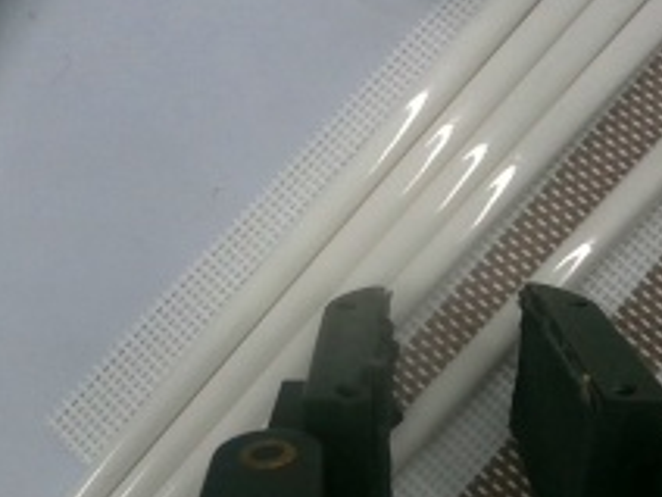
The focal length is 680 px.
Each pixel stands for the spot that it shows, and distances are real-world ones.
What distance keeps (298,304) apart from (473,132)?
0.04 meters

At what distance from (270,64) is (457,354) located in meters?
0.06

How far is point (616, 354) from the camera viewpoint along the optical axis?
0.235 ft

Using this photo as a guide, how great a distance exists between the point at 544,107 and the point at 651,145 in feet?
0.07

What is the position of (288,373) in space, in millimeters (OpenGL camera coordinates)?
(-7, -21, -112)

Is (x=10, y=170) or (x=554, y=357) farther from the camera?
(x=10, y=170)

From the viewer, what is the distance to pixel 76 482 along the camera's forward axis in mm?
114

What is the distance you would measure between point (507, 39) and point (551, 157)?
0.078 feet

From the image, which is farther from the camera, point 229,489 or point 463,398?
point 463,398

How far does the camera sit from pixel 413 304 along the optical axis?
0.368ft

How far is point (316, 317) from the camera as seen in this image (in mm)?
114

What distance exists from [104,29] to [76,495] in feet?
0.28

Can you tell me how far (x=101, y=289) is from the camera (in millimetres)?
123

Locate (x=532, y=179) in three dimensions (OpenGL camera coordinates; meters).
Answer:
(0.034, 0.012, -0.114)

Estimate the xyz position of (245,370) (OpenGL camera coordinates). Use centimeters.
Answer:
(-1.4, -2.0, -11.3)

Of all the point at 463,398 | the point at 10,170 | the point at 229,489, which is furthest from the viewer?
the point at 10,170

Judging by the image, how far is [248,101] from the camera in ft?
0.42

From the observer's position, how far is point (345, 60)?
0.13 meters

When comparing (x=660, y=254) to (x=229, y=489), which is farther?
(x=660, y=254)

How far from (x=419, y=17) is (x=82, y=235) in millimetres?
73

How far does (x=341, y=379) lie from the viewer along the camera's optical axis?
2.87 inches

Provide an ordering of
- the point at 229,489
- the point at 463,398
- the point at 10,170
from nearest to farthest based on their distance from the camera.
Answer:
the point at 229,489, the point at 463,398, the point at 10,170

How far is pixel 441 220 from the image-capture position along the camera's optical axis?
11.4 cm
